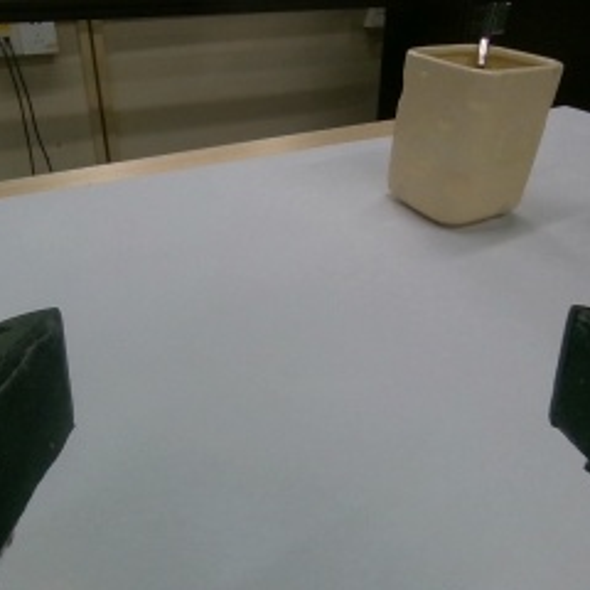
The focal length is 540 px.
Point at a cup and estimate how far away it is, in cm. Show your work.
Location: (470, 109)
Opposite edges: (457, 224), (483, 69)
Size in pixels = √((483 - 457)² + (224 - 69)²) = 157 px
Physical size ≈ 10.2 cm
Depth = focal length · physical size / size in pixels = 540 · 10.2 / 157 = 35.1 cm
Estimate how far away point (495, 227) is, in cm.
38.9
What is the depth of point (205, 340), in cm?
27.7
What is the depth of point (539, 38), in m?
1.075
